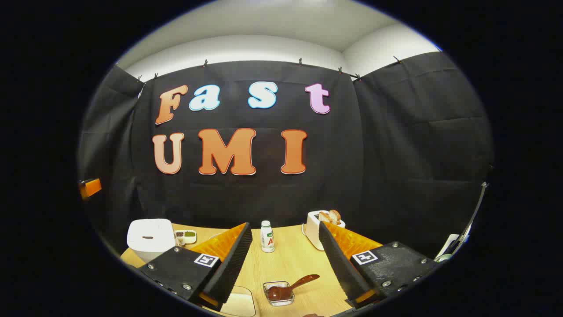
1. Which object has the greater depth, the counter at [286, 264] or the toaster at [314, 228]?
toaster
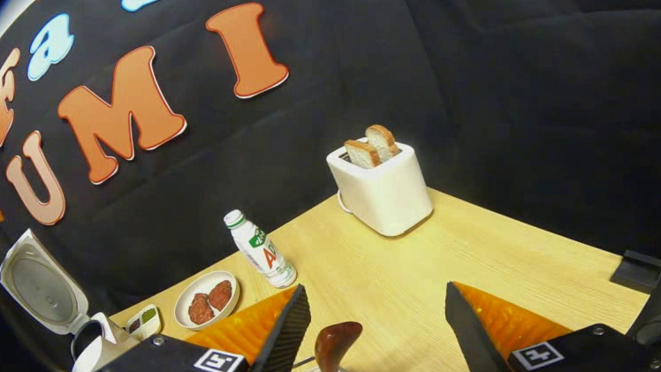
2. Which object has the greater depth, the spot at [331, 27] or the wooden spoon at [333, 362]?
spot at [331, 27]
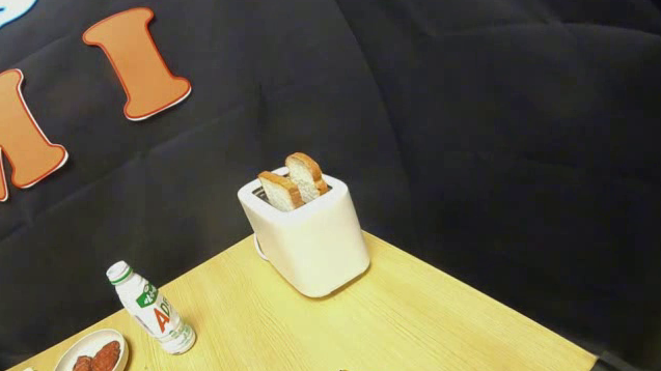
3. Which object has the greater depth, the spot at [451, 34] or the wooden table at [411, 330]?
spot at [451, 34]
